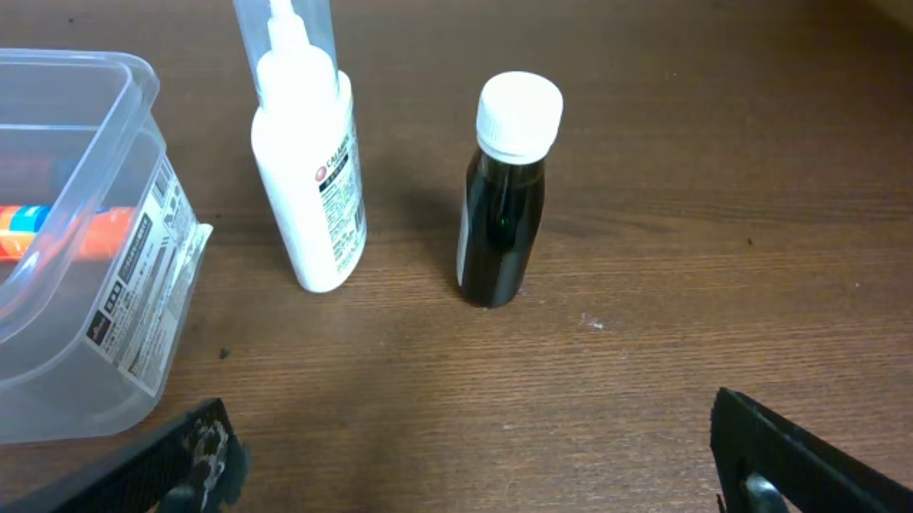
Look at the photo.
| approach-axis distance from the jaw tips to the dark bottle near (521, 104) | 3.9 in |
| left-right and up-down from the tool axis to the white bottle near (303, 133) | 2.2 in left and 1.6 in up |
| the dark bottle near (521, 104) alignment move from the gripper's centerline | 0.9 in right and 2.0 in up |
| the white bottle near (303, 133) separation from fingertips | 4.7 in |
